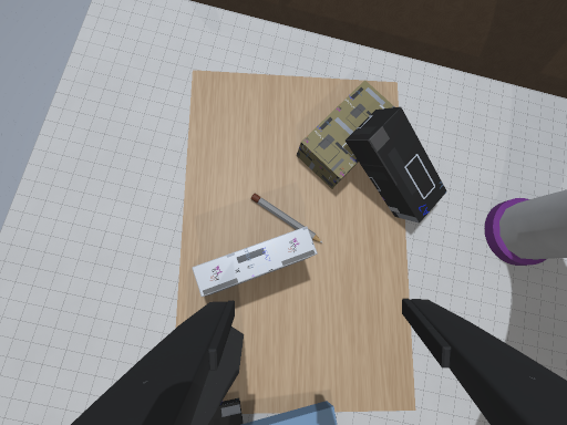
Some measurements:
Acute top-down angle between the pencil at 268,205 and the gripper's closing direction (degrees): 34°
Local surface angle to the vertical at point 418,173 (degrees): 60°
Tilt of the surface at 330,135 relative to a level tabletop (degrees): 0°
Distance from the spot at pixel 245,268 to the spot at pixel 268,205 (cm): 12.1 centimeters
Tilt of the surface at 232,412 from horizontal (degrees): 0°
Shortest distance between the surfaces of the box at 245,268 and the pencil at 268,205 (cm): 0.7 centimeters
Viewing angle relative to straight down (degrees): 12°
